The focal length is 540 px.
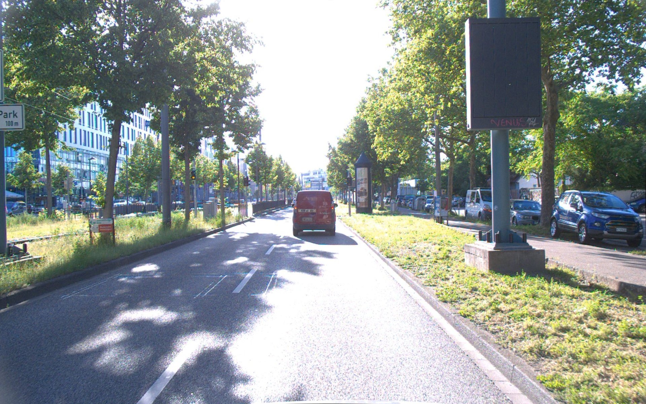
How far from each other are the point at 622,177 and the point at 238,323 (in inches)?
1734

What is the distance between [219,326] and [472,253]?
19.1 feet

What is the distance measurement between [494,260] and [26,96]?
1174 cm

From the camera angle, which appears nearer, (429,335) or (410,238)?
(429,335)

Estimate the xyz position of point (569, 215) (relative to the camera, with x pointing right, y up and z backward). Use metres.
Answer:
(8.26, -0.56, -18.63)

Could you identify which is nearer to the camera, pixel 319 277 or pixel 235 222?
pixel 319 277

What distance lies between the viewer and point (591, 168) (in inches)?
1818

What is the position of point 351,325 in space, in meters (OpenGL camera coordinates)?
(0.28, -1.46, -6.57)

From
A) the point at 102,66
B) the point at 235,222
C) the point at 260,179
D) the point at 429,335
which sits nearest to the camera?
the point at 429,335

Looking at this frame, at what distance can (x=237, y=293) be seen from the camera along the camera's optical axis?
341 inches

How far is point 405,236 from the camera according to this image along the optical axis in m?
17.7

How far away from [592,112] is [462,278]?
39.6 meters

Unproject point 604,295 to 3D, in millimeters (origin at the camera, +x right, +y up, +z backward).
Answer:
(3646, -1210, -7163)

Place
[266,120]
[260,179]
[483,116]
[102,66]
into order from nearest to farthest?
[483,116], [102,66], [266,120], [260,179]

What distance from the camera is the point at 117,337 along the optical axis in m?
6.00

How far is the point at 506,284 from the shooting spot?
8.29 meters

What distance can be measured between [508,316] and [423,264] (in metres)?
5.05

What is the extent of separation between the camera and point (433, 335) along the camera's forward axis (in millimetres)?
6126

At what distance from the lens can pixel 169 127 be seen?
70.7 ft

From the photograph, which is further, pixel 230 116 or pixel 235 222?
pixel 230 116

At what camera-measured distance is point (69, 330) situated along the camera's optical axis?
634 centimetres

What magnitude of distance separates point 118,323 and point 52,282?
312cm

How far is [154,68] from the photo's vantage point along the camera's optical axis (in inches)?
569
